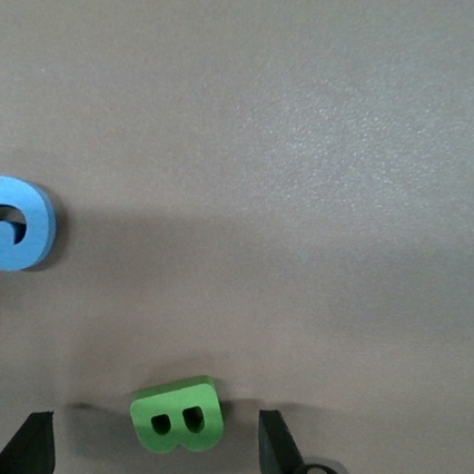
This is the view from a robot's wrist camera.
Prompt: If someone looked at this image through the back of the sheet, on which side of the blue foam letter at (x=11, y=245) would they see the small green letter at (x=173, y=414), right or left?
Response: Left

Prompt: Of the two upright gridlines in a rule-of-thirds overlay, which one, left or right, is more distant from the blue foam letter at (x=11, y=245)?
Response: Right

